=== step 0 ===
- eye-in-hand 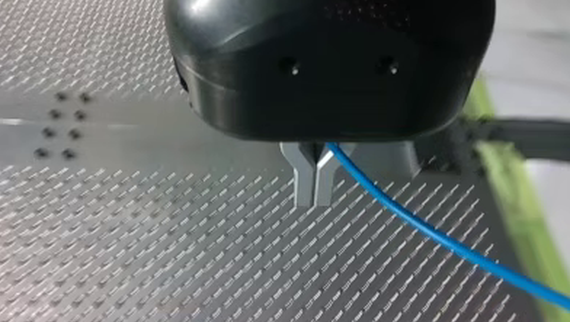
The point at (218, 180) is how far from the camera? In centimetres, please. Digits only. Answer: 51.3
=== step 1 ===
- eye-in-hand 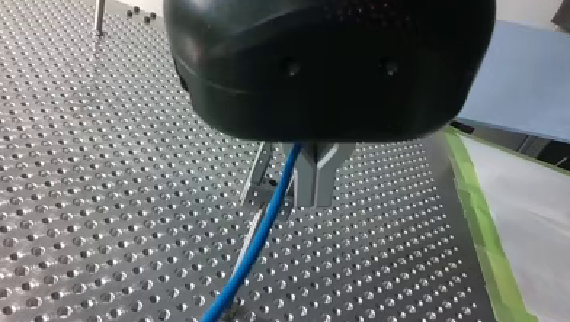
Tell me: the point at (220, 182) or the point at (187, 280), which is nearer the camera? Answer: point at (187, 280)
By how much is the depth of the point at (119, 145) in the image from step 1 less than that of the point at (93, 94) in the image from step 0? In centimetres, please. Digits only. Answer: 12.3
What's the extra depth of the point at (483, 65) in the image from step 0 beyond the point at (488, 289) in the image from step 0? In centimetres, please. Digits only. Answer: 21.7
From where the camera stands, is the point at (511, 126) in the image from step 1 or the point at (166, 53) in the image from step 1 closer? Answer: point at (166, 53) in the image from step 1
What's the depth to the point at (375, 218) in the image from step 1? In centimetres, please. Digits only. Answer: 49.0
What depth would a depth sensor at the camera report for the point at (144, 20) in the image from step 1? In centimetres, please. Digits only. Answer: 74.2
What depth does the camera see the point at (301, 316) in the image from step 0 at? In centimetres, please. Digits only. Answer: 42.9
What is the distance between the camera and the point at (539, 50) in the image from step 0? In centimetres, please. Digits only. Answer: 72.2
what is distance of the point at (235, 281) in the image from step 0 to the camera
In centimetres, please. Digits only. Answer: 44.3
